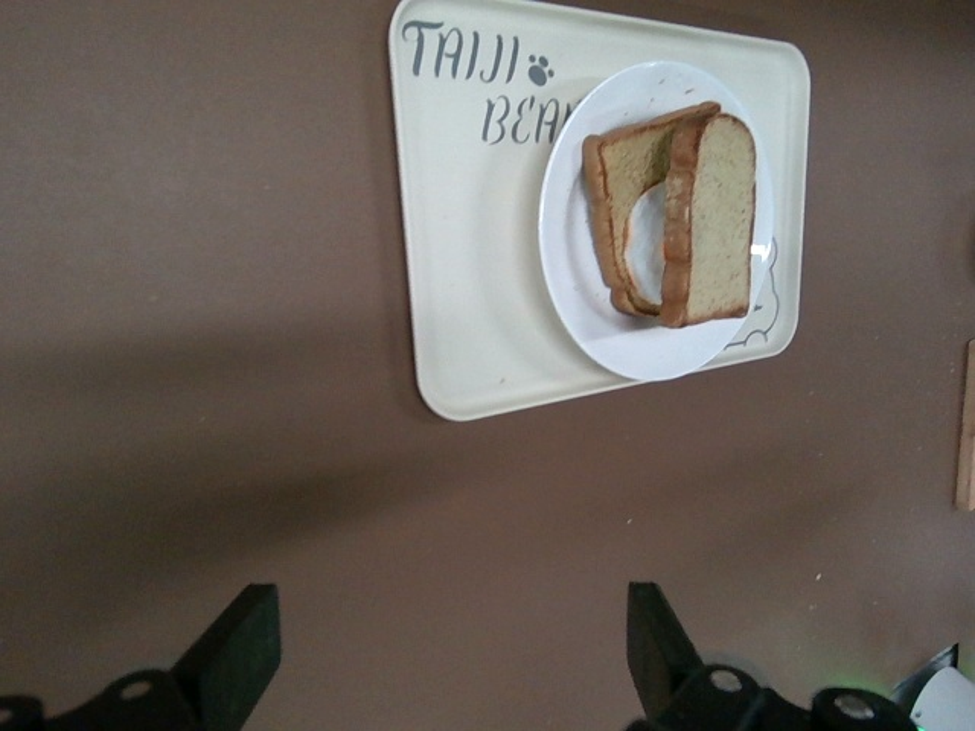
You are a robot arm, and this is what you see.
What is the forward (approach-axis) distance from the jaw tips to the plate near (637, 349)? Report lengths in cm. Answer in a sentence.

Looking down the gripper's axis, the fingertips are behind the plate near (637, 349) by 30.6 centimeters.

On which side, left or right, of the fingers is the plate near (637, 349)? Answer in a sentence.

Relative to my fingers, the plate near (637, 349) is on my right.

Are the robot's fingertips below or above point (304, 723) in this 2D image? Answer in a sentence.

The robot's fingertips appear above point (304, 723) in the 2D image.

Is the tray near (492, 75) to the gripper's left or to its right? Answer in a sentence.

To bring the tool in line with the tray near (492, 75), nudge it right.

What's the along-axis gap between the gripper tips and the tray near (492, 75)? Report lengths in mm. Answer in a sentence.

Projected onto the approach axis, the distance from the fingertips to the tray near (492, 75) comes to 235 millimeters.

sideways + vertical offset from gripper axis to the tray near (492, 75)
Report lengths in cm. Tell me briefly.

Shift 1.0 centimeters right and 23.3 centimeters up.

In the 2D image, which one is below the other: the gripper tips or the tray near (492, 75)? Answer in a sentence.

In the 2D image, the gripper tips are below the tray near (492, 75).

